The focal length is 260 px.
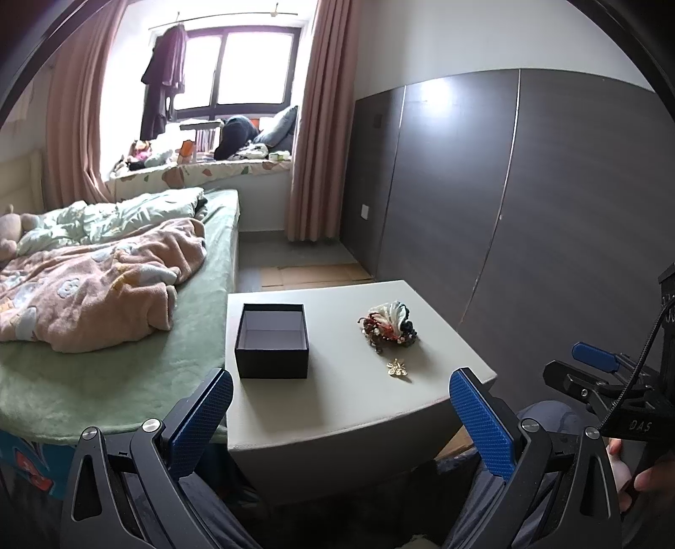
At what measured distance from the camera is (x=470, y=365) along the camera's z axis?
0.410 m

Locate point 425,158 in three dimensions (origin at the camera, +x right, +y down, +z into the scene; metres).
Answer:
(0.386, -0.600, 1.005)

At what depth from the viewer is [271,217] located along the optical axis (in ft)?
6.250

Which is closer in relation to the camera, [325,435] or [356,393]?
[325,435]

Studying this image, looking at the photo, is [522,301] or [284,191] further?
[284,191]

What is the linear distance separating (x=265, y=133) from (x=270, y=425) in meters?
2.227

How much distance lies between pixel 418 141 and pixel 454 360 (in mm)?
1040

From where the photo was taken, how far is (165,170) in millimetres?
1420

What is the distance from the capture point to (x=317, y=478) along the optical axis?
36.8 cm

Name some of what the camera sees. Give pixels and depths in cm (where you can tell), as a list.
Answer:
- bed [106, 372]
- dark panelled wall [527, 203]: 58.6 cm

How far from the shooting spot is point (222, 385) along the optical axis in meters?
0.096

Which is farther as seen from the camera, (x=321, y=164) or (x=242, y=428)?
(x=321, y=164)

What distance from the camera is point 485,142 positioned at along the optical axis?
68.1cm

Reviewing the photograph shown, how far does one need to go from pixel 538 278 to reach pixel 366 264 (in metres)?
1.185

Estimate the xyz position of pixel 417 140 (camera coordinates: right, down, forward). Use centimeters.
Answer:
(36.7, -71.8, 103.5)

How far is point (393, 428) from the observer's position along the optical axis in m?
0.333

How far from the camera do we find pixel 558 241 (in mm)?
507

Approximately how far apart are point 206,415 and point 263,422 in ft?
0.809
